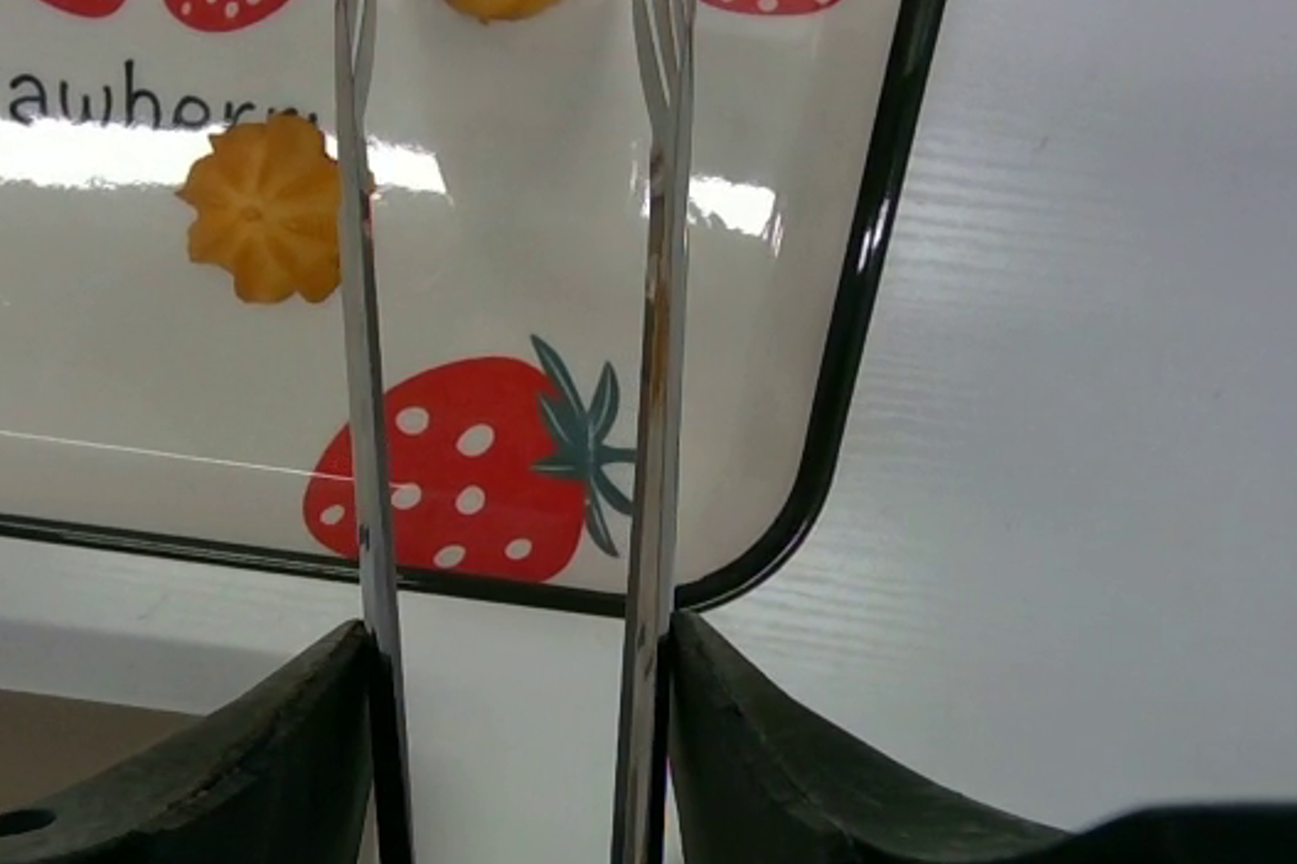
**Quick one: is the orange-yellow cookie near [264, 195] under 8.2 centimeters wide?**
Yes

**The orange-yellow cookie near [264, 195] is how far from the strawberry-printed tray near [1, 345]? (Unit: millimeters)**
78 millimeters

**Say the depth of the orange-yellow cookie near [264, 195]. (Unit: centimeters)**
22.6 centimeters

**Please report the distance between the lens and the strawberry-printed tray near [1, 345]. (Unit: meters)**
0.239 meters

